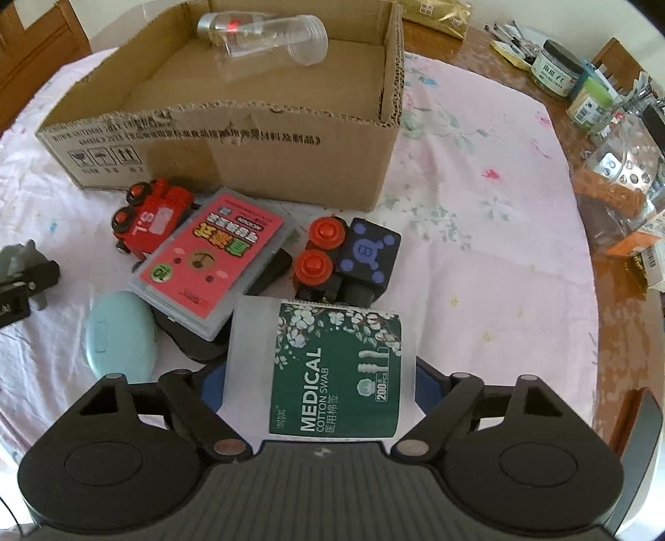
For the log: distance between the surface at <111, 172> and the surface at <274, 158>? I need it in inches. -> 5.1 inches
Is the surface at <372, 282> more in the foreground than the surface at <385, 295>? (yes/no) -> yes
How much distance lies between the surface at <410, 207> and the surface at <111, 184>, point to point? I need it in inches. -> 8.9 inches
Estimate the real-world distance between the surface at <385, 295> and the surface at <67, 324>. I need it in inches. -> 8.6 inches
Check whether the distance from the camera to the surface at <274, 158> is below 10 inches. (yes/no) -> yes
